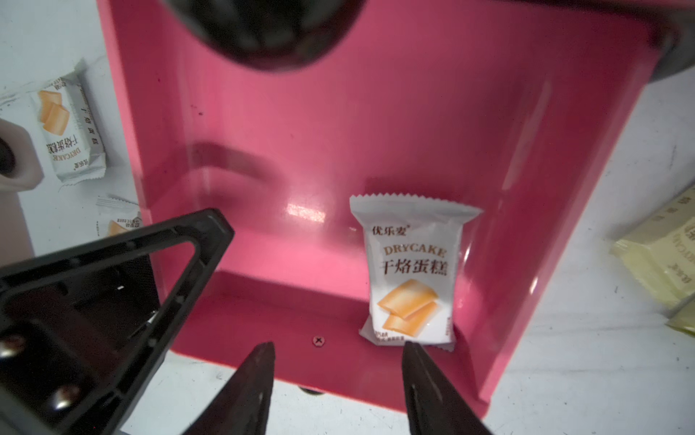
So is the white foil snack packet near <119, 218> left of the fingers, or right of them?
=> Left
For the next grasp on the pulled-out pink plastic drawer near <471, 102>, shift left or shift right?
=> Right
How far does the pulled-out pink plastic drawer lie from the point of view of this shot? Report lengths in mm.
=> About 132 millimetres
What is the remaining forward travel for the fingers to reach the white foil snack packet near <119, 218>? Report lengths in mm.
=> About 126 millimetres
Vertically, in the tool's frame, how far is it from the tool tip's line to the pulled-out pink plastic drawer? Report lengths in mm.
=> Up 81 millimetres
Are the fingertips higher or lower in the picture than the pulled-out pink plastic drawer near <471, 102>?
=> Lower
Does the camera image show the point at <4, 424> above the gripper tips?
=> No
